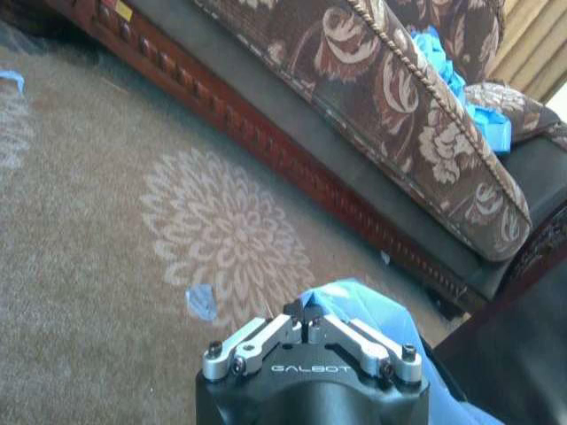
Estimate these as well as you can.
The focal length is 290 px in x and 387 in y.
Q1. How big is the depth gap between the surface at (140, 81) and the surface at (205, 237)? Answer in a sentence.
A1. The offset in depth of the surface at (140, 81) relative to the surface at (205, 237) is 14.7 centimetres.

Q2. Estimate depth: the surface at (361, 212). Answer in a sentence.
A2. In this image, the depth of the surface at (361, 212) is roughly 89.4 centimetres.

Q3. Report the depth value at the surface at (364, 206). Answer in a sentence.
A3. Looking through the camera, the surface at (364, 206) is about 89.2 centimetres away.

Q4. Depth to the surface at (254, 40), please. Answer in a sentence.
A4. From the lens, the surface at (254, 40) is about 54.9 centimetres away.

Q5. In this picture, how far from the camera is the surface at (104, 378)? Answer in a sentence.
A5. The z-distance from the camera to the surface at (104, 378) is 34.6 centimetres.

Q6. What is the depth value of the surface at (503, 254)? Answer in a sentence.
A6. By my estimate, the surface at (503, 254) is 98.8 centimetres from the camera.

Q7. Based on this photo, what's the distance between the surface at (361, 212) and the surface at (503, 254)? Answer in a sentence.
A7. The direct distance between the surface at (361, 212) and the surface at (503, 254) works out to 53.3 centimetres.

